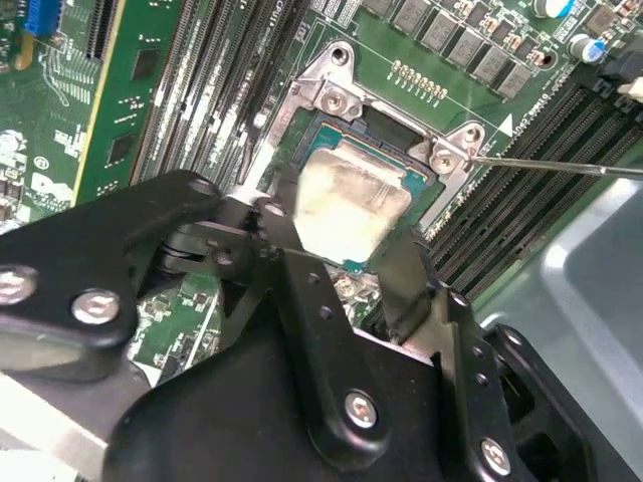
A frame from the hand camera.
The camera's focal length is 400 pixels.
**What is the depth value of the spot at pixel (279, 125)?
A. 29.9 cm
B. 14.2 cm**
B. 14.2 cm

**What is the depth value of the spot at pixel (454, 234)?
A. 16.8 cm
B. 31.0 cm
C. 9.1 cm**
A. 16.8 cm

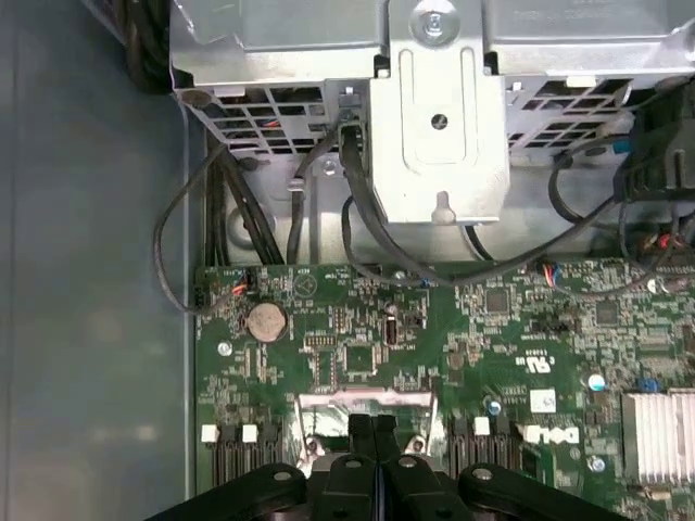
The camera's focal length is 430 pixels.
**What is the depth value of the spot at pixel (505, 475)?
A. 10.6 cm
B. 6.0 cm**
A. 10.6 cm

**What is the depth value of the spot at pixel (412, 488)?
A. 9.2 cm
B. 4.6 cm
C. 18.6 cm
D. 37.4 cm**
A. 9.2 cm

